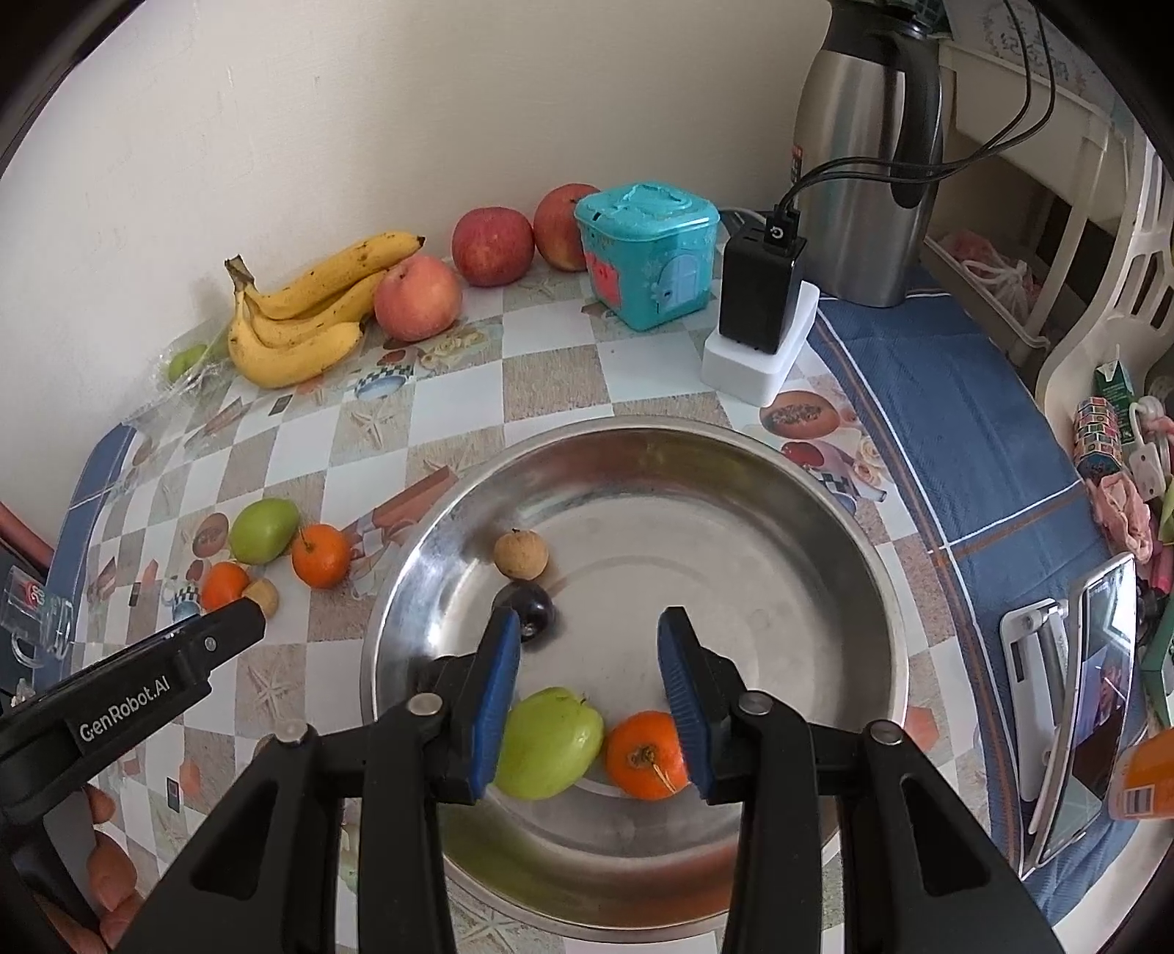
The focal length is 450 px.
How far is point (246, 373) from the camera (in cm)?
32.8
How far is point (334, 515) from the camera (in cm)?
26.0
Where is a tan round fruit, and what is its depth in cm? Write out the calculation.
Position in the image: (521, 554)
Endpoints: (493, 553), (549, 557)
Apparent span = sqrt((549 - 493)^2 + (557 - 553)^2) = 56 px
Real span ≈ 2.7 cm
Depth = focal length * real span / apparent span = 450 * 2.7 / 56 = 21.7 cm
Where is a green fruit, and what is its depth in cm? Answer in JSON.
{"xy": [547, 741], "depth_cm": 14.9}
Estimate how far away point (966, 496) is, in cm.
20.3
